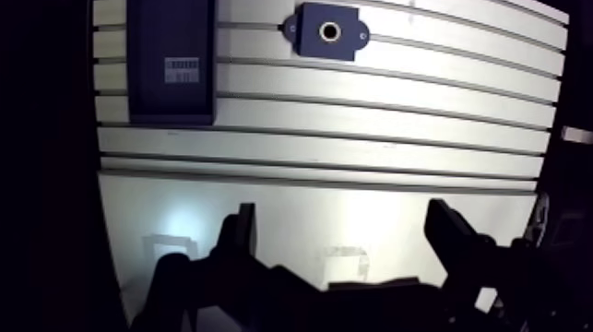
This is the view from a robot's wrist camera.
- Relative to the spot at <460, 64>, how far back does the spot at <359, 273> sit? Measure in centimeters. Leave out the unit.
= 11.8
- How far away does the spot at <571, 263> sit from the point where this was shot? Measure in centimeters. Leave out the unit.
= 199.3
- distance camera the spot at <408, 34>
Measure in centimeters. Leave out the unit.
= 47.3
